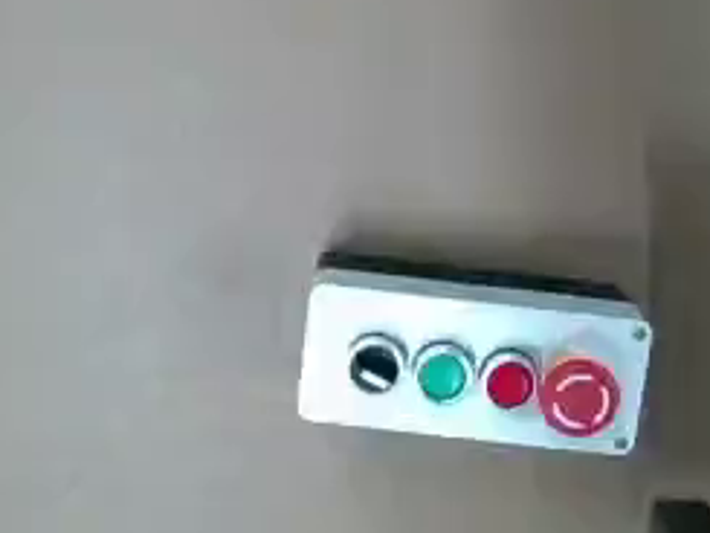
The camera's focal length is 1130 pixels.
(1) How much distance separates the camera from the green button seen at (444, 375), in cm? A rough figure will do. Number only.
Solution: 55
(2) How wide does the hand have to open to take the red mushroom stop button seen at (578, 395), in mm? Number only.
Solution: 38
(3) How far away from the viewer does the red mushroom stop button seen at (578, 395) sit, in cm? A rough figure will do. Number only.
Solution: 54
